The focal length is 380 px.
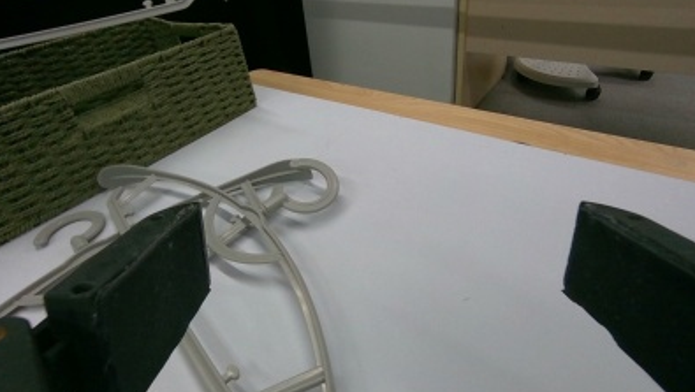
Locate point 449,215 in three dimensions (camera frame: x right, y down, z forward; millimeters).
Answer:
(92, 18, 346)

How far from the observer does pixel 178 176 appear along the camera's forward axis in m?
0.44

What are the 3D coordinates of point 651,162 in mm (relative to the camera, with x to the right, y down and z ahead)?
(317, -35, 392)

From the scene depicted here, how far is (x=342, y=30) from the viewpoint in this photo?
66.25 inches

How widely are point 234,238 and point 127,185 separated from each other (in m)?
0.19

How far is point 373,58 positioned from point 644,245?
1719mm

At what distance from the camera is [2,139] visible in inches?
14.44

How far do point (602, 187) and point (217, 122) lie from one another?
0.47 meters

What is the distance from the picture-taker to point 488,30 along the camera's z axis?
137.7cm

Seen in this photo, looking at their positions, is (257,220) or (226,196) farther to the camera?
(226,196)

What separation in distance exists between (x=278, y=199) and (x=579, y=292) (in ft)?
1.03

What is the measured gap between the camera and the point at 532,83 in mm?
1852

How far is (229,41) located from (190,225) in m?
0.50

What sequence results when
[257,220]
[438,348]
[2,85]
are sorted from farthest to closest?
[2,85] → [257,220] → [438,348]

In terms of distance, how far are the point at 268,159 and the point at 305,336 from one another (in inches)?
9.78

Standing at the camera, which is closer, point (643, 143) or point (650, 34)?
point (643, 143)

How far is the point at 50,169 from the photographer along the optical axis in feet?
1.32

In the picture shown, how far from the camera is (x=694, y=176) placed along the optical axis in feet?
1.20

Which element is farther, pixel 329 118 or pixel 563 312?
pixel 329 118

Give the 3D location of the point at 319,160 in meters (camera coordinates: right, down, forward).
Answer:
(-0.032, -0.041, 0.442)

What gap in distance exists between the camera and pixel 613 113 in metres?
1.56

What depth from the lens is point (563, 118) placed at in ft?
5.16

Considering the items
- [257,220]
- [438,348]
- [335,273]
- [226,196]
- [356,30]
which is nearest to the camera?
[438,348]
